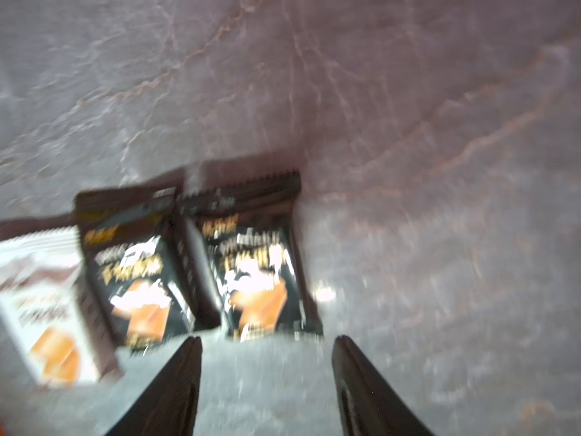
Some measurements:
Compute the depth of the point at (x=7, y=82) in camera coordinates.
96mm
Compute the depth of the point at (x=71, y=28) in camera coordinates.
93mm
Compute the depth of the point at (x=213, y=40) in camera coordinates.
101mm
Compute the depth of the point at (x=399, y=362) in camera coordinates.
163mm
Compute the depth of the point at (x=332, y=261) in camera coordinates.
138mm
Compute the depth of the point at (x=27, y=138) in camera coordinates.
104mm
